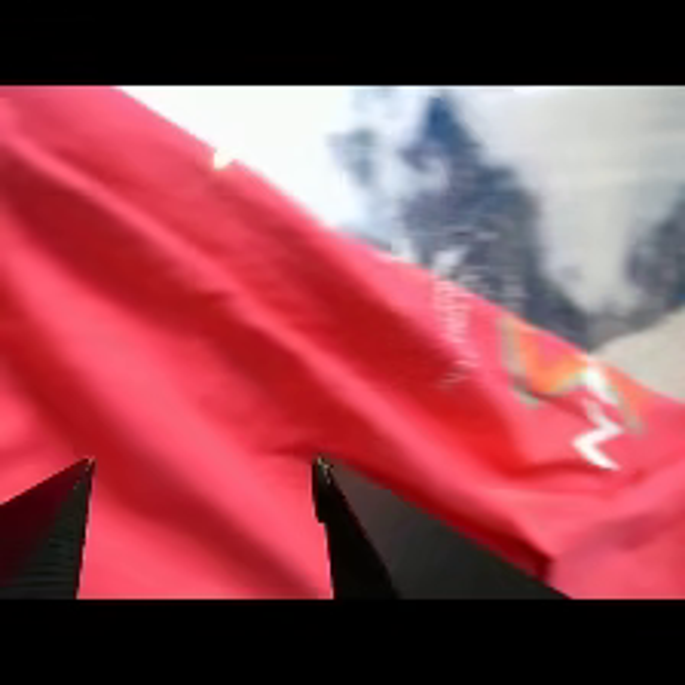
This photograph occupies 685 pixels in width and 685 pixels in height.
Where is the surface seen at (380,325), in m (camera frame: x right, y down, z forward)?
(0.029, -0.013, 0.336)

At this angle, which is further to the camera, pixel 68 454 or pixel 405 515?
pixel 68 454

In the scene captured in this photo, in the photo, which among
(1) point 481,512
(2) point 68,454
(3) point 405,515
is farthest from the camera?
(1) point 481,512

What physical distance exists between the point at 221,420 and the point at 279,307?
0.054m

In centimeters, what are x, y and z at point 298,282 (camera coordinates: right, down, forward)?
(-0.8, -3.1, 31.5)

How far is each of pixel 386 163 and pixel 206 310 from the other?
0.600 feet

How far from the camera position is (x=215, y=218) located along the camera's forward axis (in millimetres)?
298

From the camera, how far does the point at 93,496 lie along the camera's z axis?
265 mm

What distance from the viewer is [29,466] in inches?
10.21

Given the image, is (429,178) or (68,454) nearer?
(68,454)

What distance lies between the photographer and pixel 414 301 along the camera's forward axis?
0.350 meters

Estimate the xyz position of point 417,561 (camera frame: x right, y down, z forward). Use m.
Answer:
(0.015, 0.031, 0.111)

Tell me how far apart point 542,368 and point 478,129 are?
0.513ft

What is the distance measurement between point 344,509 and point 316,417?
0.598ft

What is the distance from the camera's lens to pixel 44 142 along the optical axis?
10.81 inches

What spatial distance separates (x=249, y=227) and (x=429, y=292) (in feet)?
0.336

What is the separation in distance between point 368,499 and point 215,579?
0.181m

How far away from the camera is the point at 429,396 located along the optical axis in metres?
0.363

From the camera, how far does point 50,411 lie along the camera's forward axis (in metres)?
0.266

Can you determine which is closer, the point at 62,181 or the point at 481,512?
the point at 62,181

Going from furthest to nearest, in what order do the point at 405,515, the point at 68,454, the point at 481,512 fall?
the point at 481,512
the point at 68,454
the point at 405,515

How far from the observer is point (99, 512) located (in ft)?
0.868

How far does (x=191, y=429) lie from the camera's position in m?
0.285
